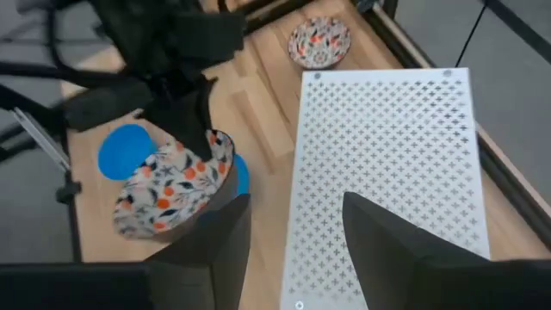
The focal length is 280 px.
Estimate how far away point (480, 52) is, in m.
1.452
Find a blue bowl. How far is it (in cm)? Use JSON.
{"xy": [129, 145], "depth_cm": 59.6}
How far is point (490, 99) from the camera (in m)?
1.359
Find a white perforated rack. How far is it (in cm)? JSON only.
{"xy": [387, 149], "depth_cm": 34.8}
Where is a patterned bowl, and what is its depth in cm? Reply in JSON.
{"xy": [320, 41], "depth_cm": 56.7}
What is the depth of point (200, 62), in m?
0.241
